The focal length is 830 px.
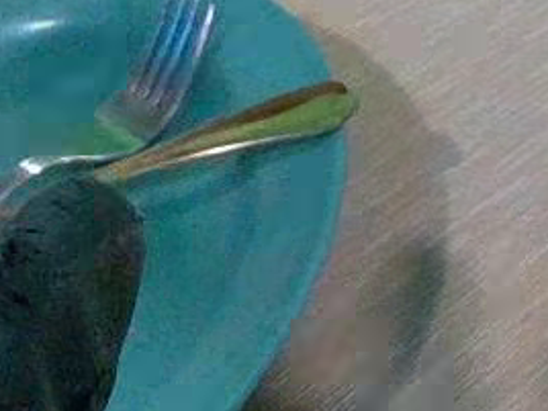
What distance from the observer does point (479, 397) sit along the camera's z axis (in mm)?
180

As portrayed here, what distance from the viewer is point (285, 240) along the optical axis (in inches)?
7.32

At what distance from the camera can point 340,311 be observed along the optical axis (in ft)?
0.663

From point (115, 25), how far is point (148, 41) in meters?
0.022

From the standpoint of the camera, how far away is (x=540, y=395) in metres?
0.177

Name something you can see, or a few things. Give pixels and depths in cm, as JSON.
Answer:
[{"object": "plate", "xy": [193, 197], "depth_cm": 22.3}]

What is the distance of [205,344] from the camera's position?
178 millimetres

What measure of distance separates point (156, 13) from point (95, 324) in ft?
0.630

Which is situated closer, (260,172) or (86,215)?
(86,215)

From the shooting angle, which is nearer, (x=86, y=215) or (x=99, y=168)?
(x=86, y=215)

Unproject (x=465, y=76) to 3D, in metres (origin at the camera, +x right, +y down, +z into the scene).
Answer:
(0.059, -0.040, 0.251)

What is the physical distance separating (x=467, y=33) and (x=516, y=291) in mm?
104

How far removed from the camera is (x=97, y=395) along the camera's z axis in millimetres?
88

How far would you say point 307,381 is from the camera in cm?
19.1

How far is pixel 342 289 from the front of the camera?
206mm

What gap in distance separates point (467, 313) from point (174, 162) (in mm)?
81

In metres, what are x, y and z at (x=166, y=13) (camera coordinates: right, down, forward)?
(-0.033, -0.059, 0.257)
